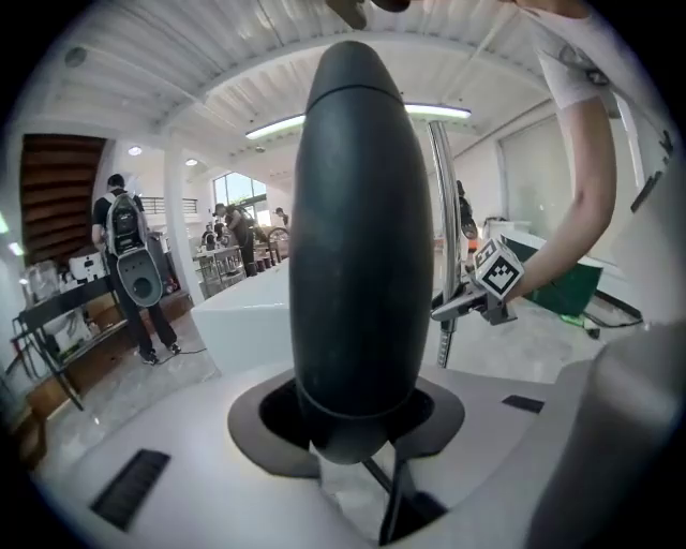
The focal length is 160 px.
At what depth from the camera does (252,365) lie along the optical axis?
568mm

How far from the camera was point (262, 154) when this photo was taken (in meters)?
2.884

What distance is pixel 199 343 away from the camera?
114.4cm

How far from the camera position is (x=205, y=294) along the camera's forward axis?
7.754 ft

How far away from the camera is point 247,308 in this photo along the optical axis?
482 mm

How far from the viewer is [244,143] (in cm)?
241.3

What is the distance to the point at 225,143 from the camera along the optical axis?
2198 mm

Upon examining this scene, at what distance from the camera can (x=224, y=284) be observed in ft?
8.682

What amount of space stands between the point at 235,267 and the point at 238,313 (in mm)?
3047

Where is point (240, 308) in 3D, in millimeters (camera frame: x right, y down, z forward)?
(-338, 106, 487)

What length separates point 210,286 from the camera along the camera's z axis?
245.8 cm

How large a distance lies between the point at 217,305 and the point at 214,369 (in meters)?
0.734

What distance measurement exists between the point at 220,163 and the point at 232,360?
156.75 inches

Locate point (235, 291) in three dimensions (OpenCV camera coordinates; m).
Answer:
(-0.547, 0.074, 0.747)

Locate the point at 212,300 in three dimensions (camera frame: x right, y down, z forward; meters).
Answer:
(-0.568, 0.106, 0.602)
